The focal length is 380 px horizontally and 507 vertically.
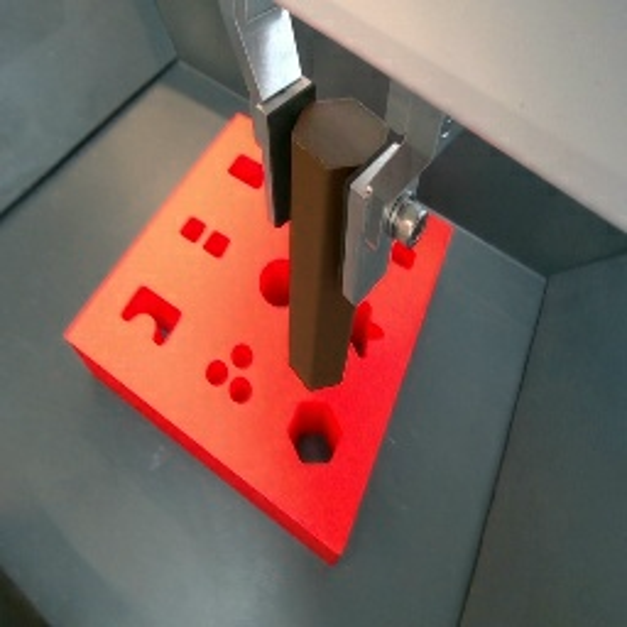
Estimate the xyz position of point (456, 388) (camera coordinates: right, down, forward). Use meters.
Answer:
(0.130, 0.049, 0.330)

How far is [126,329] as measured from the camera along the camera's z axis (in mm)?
284

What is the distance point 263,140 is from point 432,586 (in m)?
0.254

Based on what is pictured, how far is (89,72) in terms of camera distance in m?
0.435

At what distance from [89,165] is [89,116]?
0.162 ft

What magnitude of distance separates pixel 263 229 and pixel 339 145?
0.206m

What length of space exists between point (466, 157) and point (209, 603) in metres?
0.361

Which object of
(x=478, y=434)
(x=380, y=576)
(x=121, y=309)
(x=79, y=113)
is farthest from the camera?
(x=79, y=113)

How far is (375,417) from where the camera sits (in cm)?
26.5

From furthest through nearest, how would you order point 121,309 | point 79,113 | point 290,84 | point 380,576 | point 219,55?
point 219,55
point 79,113
point 121,309
point 380,576
point 290,84

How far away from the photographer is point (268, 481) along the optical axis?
0.803 feet

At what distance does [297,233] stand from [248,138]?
254mm

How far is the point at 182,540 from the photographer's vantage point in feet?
0.897

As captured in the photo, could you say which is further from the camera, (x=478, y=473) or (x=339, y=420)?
(x=478, y=473)

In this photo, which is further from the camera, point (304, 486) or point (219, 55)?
point (219, 55)

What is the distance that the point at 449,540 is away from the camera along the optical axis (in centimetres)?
28.1

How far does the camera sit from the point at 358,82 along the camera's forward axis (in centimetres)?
39.1

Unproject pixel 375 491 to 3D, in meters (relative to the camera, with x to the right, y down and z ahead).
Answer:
(0.053, 0.102, 0.293)

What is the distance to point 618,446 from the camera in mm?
251

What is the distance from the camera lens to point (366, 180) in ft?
0.378

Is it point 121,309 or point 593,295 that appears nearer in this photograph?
point 121,309

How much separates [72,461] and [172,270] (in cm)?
13.4

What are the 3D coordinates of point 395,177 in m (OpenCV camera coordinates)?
(0.027, -0.031, 0.115)
